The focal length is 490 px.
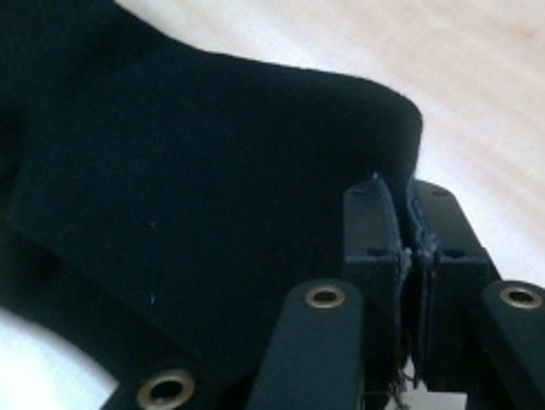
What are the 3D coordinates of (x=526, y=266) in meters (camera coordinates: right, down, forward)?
(0.119, 0.029, 0.212)

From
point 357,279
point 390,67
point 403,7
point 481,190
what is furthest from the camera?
point 403,7

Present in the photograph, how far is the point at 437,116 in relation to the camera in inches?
10.25

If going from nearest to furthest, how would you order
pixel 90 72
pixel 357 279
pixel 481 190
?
pixel 357 279 → pixel 90 72 → pixel 481 190

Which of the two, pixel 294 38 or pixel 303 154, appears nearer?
pixel 303 154

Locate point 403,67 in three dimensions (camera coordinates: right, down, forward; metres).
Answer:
(0.079, -0.082, 0.281)

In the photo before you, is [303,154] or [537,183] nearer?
[303,154]

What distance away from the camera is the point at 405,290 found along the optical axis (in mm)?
82

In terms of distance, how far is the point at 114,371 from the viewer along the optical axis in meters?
0.20

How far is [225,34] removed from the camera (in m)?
0.31

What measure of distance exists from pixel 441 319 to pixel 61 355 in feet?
0.61

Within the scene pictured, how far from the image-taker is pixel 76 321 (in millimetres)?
215

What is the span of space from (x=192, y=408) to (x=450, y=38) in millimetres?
292

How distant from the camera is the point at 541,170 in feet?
0.78

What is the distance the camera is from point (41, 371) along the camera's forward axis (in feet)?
0.70

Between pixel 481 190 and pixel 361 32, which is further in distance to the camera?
pixel 361 32

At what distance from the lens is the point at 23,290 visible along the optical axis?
0.746ft

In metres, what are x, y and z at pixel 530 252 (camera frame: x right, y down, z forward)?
(0.123, 0.023, 0.215)

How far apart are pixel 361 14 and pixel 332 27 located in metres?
0.02

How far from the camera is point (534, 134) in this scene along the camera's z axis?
0.815ft

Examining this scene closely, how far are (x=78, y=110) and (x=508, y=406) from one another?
7.70 inches

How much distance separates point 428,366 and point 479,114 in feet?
0.71

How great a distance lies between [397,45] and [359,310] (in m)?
0.26
